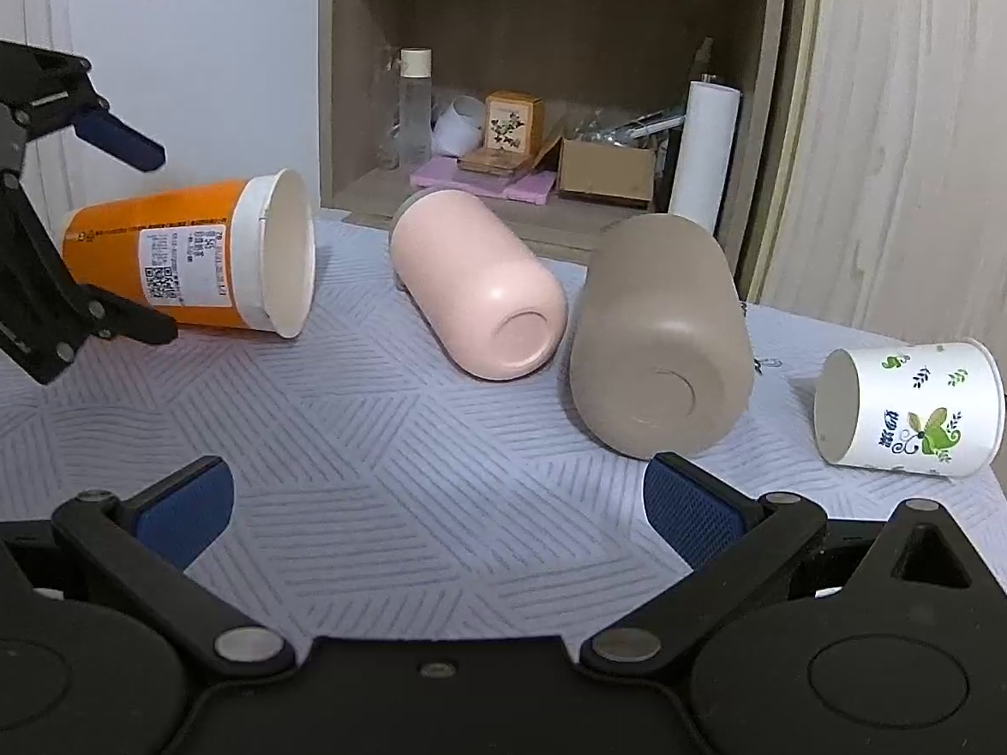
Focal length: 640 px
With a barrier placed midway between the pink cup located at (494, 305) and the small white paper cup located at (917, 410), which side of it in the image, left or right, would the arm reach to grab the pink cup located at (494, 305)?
Left

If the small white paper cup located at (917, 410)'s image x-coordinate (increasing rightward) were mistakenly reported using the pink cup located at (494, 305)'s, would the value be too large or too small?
Too small

